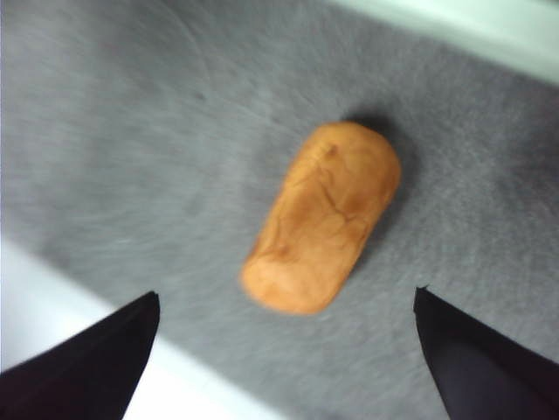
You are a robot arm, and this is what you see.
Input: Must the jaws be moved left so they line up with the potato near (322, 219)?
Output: no
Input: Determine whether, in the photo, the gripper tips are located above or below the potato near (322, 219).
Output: below
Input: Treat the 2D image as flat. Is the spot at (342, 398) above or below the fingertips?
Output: below
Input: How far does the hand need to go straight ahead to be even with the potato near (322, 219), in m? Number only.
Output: 0.045
